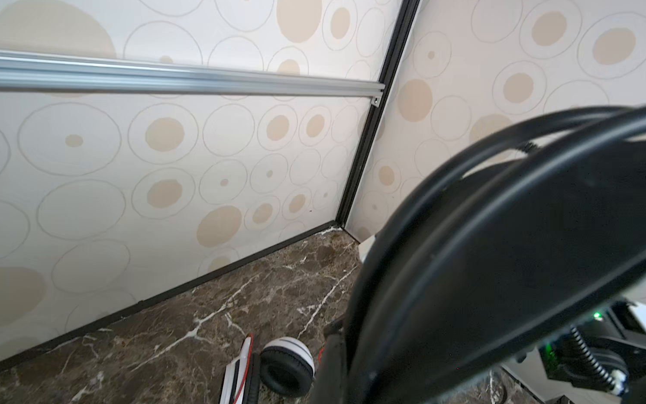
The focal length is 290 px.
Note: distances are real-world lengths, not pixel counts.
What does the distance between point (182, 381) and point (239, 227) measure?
1.009ft

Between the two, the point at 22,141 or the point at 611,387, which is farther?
the point at 22,141

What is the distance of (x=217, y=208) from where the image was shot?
0.663 meters

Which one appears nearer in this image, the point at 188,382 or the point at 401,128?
the point at 188,382

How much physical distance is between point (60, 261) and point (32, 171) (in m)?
0.155

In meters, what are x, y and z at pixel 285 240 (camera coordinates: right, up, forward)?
(-0.102, -0.102, 0.875)

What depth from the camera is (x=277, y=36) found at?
1.747ft

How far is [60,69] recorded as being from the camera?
0.354 m

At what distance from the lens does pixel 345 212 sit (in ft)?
3.289

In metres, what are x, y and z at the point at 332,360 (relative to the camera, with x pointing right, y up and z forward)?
(0.003, -0.037, 0.077)

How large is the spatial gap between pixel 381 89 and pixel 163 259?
25.63 inches

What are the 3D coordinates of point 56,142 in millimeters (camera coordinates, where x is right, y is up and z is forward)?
(-349, 76, 421)

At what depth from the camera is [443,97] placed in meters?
0.699

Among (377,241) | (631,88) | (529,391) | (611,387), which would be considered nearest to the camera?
(377,241)

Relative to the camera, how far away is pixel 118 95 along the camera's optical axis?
17.03 inches

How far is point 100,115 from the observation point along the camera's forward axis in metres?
0.434

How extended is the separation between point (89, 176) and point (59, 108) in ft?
0.334

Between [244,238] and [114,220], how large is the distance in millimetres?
293

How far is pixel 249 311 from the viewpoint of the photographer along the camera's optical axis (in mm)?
654

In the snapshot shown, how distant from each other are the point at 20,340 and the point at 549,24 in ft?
3.517

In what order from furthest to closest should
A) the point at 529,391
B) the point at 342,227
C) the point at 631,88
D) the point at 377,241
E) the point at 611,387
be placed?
the point at 342,227
the point at 529,391
the point at 631,88
the point at 611,387
the point at 377,241

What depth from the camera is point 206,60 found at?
1.571ft

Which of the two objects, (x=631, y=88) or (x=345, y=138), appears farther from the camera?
(x=345, y=138)
